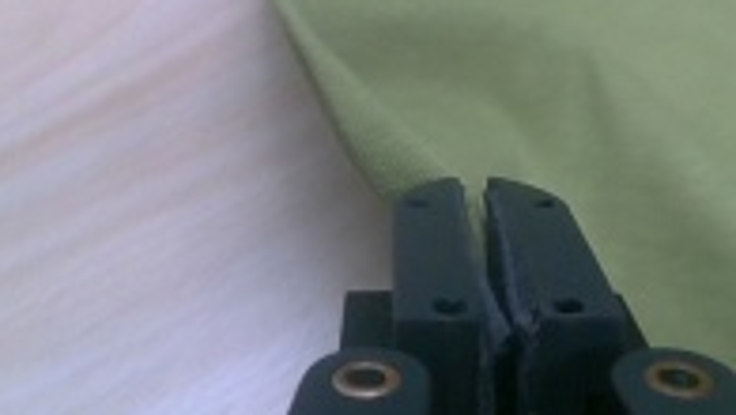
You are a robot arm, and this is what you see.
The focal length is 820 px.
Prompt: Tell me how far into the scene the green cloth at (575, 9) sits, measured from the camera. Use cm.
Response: 17.3 centimetres

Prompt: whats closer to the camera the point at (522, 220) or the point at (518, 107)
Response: the point at (522, 220)

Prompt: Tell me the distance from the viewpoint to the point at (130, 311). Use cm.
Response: 14.4 centimetres

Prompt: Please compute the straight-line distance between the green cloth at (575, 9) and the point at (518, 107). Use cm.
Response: 2.8 centimetres

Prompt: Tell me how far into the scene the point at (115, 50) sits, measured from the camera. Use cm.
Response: 16.8 centimetres

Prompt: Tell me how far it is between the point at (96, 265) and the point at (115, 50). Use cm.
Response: 4.7 centimetres

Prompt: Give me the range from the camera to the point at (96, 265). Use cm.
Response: 14.7 centimetres

